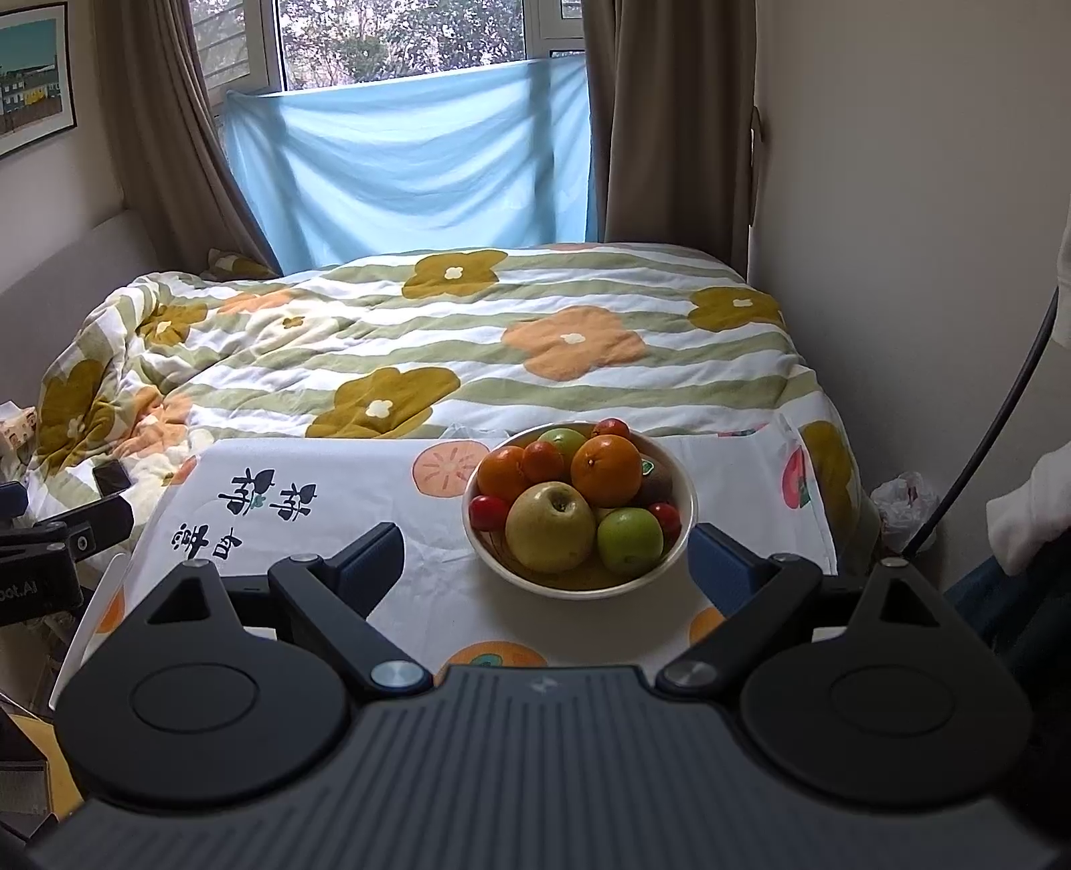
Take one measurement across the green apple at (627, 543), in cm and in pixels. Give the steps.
Real span ~ 5.1 cm
Opposite edges: (597, 543), (663, 543)
Span in the image = 663 - 597 = 66 px
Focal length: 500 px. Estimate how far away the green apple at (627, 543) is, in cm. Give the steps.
Distance from the camera = focal length * real span / span in the image = 500 * 5.1 / 66 = 38.6 cm
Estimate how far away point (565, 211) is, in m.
1.660
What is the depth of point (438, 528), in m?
0.447
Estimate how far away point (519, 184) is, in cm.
159.4
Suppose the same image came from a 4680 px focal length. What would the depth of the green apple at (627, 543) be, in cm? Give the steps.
Distance from the camera = focal length * real span / span in the image = 4680 * 5.1 / 66 = 361.6 cm
